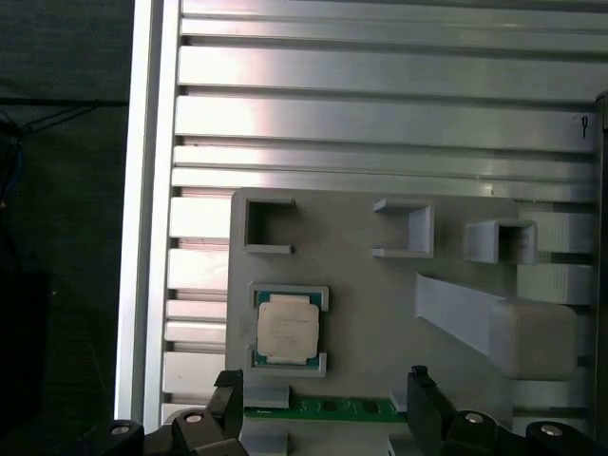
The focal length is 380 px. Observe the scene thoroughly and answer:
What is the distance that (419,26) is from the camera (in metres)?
0.30

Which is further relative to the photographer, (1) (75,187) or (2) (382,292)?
(1) (75,187)

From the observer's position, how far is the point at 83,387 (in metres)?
1.13

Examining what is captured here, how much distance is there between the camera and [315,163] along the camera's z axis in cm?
29.3

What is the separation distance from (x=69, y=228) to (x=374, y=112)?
1.16 meters

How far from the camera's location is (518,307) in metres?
0.15

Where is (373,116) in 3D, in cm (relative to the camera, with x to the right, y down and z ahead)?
(5.6, -9.0, 29.4)

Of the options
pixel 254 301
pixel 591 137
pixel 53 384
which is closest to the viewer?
pixel 254 301

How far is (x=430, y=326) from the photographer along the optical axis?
28.3cm

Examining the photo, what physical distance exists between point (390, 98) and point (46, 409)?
53.19 inches

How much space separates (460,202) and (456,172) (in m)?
0.03

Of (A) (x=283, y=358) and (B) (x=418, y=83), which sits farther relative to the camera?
(B) (x=418, y=83)

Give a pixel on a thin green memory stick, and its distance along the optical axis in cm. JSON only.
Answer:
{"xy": [329, 408], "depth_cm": 26.6}

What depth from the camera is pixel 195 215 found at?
0.960 feet

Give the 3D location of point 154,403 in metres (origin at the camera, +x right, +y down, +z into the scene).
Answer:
(-0.114, 0.132, 0.289)

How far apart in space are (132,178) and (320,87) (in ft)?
0.53

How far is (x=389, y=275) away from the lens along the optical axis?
283 mm

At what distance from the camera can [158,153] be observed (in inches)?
11.55

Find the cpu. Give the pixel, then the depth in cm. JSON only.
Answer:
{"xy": [288, 329], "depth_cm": 26.7}
